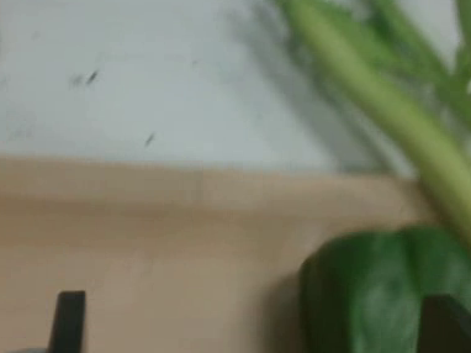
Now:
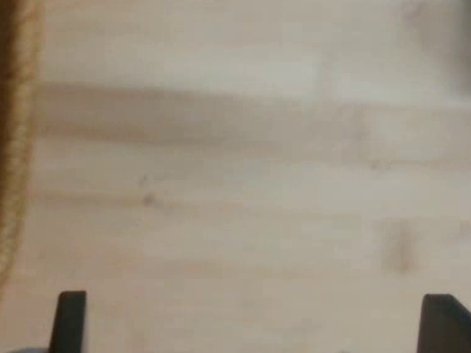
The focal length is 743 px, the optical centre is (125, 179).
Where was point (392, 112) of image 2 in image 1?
out of view
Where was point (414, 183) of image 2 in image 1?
out of view
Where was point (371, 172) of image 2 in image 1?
out of view
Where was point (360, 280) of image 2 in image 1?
out of view
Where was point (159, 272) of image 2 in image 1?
out of view
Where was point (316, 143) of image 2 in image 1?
out of view
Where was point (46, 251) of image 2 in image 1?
out of view
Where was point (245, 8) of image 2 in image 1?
out of view
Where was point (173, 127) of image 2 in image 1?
out of view
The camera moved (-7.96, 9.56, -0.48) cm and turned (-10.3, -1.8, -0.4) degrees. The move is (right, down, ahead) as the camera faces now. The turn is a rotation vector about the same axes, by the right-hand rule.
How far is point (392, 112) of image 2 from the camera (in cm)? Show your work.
In image 1: out of view, so can't triangulate
Estimated depth ≈ 31.2 cm
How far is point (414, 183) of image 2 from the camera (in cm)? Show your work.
In image 1: out of view, so can't triangulate
Estimated depth ≈ 30.8 cm
